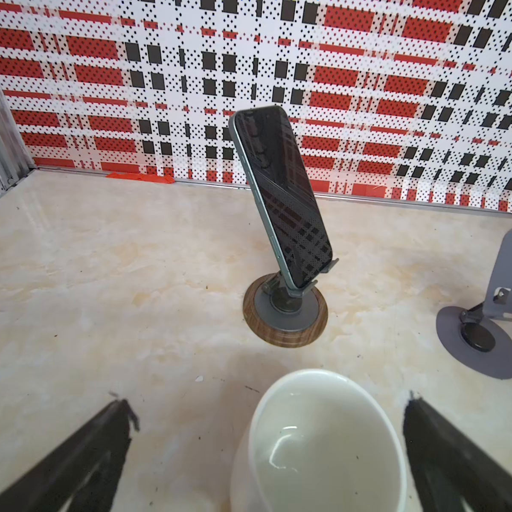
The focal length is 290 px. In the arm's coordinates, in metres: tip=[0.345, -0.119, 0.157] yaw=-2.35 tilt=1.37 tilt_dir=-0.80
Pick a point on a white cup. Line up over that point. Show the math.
White cup: pixel (316, 477)
Spot straight below the gripper: (250, 479)
Offset right in the picture ≈ 0.053 m
Offset up in the picture ≈ 0.024 m
Picture right, in the arm's axes = (cos(yaw), sin(yaw)) = (cos(-2.35), sin(-2.35)) = (-0.703, -0.711)
Picture up, in the arm's axes = (-sin(yaw), cos(yaw)) = (0.711, -0.703)
Move = offset right · picture right + offset up · picture up = 0.053 · (-0.703, -0.711) + 0.024 · (0.711, -0.703) = (-0.020, -0.055) m
Target = tip + move = (0.345, -0.119) + (-0.020, -0.055) = (0.325, -0.174) m
Distance to move = √((-0.020)² + (-0.055)²) = 0.059 m
Lined up before the move (within 0.02 m)? 0.059 ≥ 0.02, so no
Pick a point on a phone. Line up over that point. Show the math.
Phone: pixel (262, 134)
Spot straight below the gripper: (250, 479)
Offset right in the picture ≈ -0.004 m
Offset up in the picture ≈ 0.200 m
Picture right, in the arm's axes = (cos(yaw), sin(yaw)) = (cos(-2.35), sin(-2.35)) = (-0.703, -0.711)
Picture up, in the arm's axes = (-sin(yaw), cos(yaw)) = (0.711, -0.703)
Move = offset right · picture right + offset up · picture up = -0.004 · (-0.703, -0.711) + 0.200 · (0.711, -0.703) = (0.145, -0.138) m
Target = tip + move = (0.345, -0.119) + (0.145, -0.138) = (0.490, -0.257) m
Distance to move = √(0.145² + (-0.138)²) = 0.200 m
Lined up before the move (within 0.02 m)? 0.200 ≥ 0.02, so no
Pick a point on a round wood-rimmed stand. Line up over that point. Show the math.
Round wood-rimmed stand: pixel (287, 321)
Spot straight below the gripper: (250, 479)
Offset right in the picture ≈ 0.039 m
Offset up in the picture ≈ 0.148 m
Picture right, in the arm's axes = (cos(yaw), sin(yaw)) = (cos(-2.35), sin(-2.35)) = (-0.703, -0.711)
Picture up, in the arm's axes = (-sin(yaw), cos(yaw)) = (0.711, -0.703)
Move = offset right · picture right + offset up · picture up = 0.039 · (-0.703, -0.711) + 0.148 · (0.711, -0.703) = (0.078, -0.132) m
Target = tip + move = (0.345, -0.119) + (0.078, -0.132) = (0.423, -0.251) m
Distance to move = √(0.078² + (-0.132)²) = 0.153 m
Lined up before the move (within 0.02 m)? 0.153 ≥ 0.02, so no
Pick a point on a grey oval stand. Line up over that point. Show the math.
Grey oval stand: pixel (475, 340)
Spot straight below the gripper: (250, 479)
Offset right in the picture ≈ 0.246 m
Offset up in the picture ≈ 0.146 m
Picture right, in the arm's axes = (cos(yaw), sin(yaw)) = (cos(-2.35), sin(-2.35)) = (-0.703, -0.711)
Picture up, in the arm's axes = (-sin(yaw), cos(yaw)) = (0.711, -0.703)
Move = offset right · picture right + offset up · picture up = 0.246 · (-0.703, -0.711) + 0.146 · (0.711, -0.703) = (-0.069, -0.278) m
Target = tip + move = (0.345, -0.119) + (-0.069, -0.278) = (0.276, -0.397) m
Distance to move = √((-0.069)² + (-0.278)²) = 0.286 m
Lined up before the move (within 0.02 m)? 0.286 ≥ 0.02, so no
